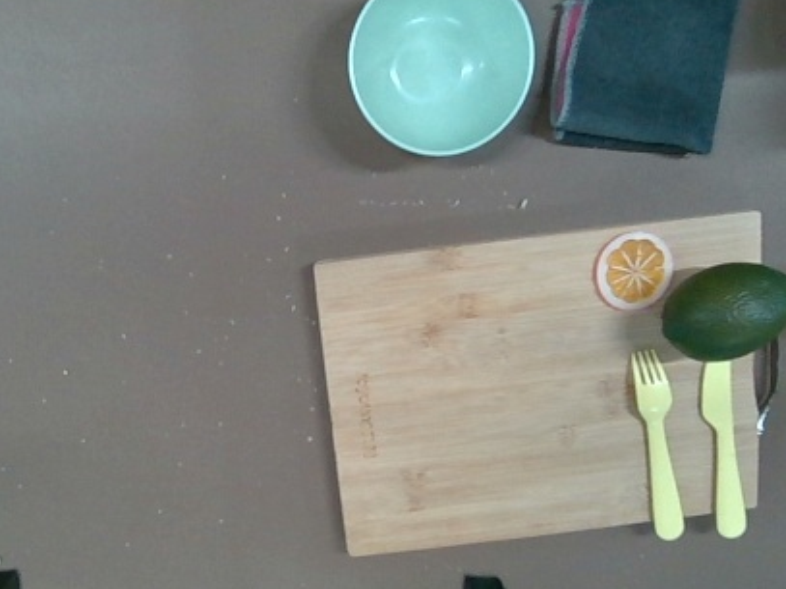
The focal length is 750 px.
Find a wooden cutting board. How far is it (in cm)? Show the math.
Location: (489, 425)
Opposite edges: (535, 238), (570, 529)
Apparent span = sqrt((570 - 535)**2 + (529 - 238)**2) = 293 px
Physical span ~ 23.3 cm
Distance from the camera = focal length * physical span / apparent span = 750 * 23.3 / 293 = 59.6 cm
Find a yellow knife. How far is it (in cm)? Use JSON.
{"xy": [715, 375], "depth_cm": 55.8}
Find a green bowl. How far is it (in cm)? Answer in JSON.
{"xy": [441, 47], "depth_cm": 51.2}
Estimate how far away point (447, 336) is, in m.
0.555
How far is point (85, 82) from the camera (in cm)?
53.2
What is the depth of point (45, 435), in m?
0.589
